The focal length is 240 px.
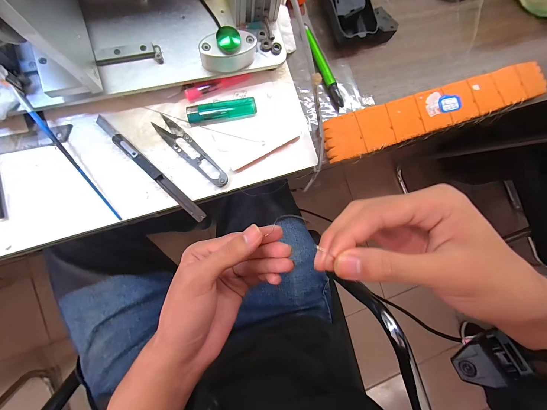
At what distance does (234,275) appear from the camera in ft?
0.759

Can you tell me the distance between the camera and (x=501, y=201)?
1015mm

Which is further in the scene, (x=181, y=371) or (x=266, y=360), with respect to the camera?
(x=266, y=360)

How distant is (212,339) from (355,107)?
305 mm

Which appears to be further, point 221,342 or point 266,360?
point 266,360

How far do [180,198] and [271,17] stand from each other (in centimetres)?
22.9

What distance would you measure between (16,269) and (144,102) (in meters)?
1.158

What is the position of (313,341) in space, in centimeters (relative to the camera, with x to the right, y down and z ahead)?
(5.7, 19.6, 33.9)

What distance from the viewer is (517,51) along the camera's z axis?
1.164 ft

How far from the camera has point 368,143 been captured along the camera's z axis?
291 millimetres

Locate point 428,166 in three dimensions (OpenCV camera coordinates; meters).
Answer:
(0.625, -0.155, 0.952)

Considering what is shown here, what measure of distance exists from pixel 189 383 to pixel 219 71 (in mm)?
302

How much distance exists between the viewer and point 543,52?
361mm

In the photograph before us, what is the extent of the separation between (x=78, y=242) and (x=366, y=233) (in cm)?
40.3

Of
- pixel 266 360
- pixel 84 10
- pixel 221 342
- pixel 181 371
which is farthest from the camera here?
pixel 266 360

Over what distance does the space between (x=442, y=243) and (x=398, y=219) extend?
28 mm

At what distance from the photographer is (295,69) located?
0.976 feet

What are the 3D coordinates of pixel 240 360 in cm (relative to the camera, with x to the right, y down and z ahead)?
(-4.4, 20.7, 31.4)

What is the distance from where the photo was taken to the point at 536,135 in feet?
1.993

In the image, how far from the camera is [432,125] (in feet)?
1.009

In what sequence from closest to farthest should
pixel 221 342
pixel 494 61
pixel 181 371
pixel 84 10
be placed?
pixel 181 371
pixel 221 342
pixel 84 10
pixel 494 61

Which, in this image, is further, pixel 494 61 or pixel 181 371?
pixel 494 61

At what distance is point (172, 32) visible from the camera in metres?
0.254
